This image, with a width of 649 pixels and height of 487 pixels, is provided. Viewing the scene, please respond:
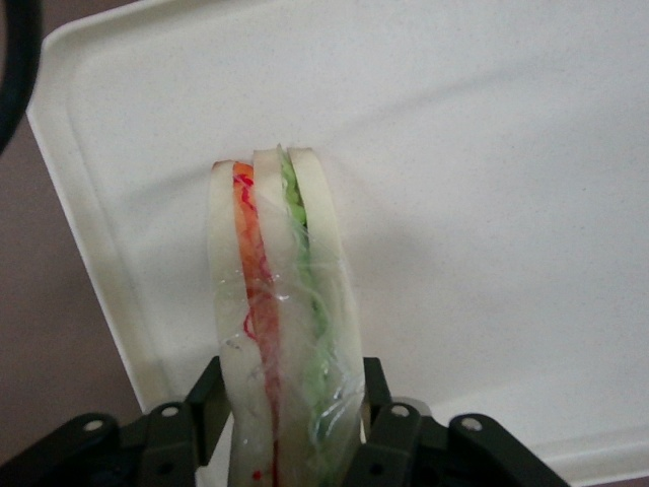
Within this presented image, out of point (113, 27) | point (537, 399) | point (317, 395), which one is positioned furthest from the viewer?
point (537, 399)

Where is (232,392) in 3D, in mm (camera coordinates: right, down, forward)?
(-29, 44, 120)

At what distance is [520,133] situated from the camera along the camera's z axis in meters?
0.175

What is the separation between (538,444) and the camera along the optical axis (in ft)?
0.674

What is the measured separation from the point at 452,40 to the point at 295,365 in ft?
0.488

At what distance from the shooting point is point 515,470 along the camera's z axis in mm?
90

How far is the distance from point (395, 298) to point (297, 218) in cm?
7.9

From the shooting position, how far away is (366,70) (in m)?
0.172

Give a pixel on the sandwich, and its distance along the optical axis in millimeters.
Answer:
(279,326), 123 millimeters

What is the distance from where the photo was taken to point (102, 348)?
0.208 m

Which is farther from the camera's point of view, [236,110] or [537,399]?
[537,399]

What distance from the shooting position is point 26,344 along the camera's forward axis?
0.687ft

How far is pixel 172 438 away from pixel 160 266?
0.109m

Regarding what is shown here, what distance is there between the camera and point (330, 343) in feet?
0.397

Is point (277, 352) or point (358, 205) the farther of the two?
point (358, 205)

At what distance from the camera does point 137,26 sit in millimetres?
172

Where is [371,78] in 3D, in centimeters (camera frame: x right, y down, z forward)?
(2.0, -7.5, 17.3)

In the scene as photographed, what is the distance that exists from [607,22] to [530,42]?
3.1 cm
